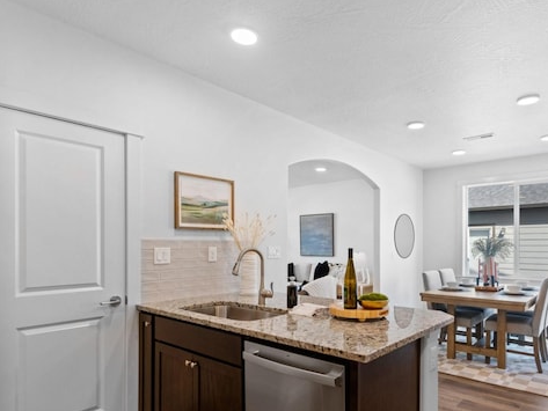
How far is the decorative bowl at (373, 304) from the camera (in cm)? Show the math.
Edges: (359, 302), (388, 304)
Physical span ≈ 15.1 cm
Span in pixels = √((388 - 359)² + (304 - 302)²) = 29 px
Focal length ≈ 380 px
Depth = focal length · physical span / span in pixels = 380 · 15.1 / 29 = 197.9 cm
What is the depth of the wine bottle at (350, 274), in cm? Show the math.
Edges: (350, 247), (350, 309)
Physical span ≈ 32.9 cm
Span in pixels = 309 - 247 = 62 px
Depth = focal length · physical span / span in pixels = 380 · 32.9 / 62 = 201.6 cm
